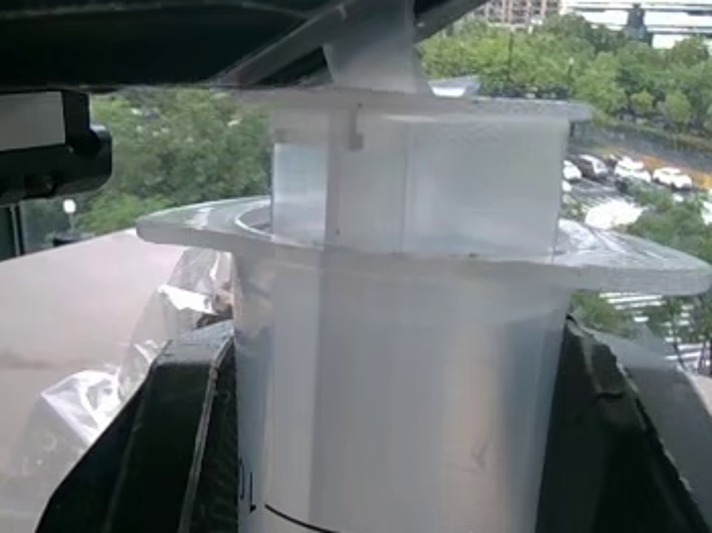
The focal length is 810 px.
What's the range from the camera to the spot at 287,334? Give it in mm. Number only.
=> 80
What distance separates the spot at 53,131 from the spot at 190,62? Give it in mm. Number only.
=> 46
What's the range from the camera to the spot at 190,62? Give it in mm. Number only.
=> 71
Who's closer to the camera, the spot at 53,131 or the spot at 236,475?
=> spot at 236,475
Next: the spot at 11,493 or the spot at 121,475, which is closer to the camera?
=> spot at 121,475
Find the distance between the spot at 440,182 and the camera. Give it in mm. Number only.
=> 77
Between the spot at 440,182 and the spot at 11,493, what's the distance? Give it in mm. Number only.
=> 324
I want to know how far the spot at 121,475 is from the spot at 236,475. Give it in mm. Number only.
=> 20
